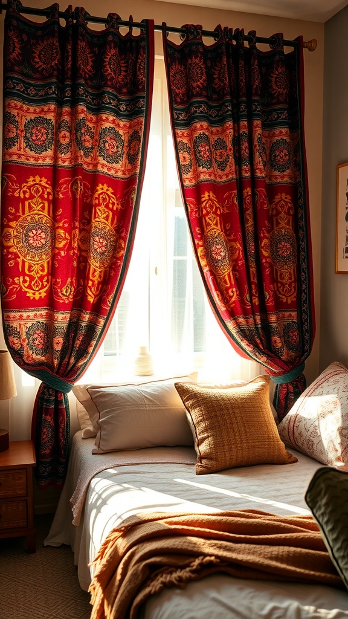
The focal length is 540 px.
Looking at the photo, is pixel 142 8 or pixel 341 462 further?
pixel 142 8

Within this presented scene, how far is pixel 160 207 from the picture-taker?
323 centimetres

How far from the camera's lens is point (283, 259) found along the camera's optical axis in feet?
10.7

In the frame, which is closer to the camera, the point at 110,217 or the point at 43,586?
the point at 43,586

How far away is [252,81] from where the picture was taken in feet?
10.2

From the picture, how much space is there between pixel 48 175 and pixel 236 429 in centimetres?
162

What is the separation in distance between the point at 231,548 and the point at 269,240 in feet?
6.51

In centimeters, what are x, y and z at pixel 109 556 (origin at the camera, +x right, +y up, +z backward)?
(-21, -80, -175)

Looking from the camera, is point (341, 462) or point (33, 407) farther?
point (33, 407)

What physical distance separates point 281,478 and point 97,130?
6.58 feet

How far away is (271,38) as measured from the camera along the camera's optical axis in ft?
10.5

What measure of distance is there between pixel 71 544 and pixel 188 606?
1.47 m

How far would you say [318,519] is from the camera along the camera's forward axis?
146 centimetres

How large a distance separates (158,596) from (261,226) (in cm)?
217

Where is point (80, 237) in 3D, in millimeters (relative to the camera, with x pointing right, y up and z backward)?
(-510, 392, -2949)

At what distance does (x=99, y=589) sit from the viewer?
5.66 feet

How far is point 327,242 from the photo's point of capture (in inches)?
136

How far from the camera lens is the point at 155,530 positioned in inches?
68.6

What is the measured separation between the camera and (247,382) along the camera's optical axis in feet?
10.00

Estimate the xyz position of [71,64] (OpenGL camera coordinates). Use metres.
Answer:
(-0.54, 1.28, -2.86)

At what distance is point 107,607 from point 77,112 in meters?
2.31
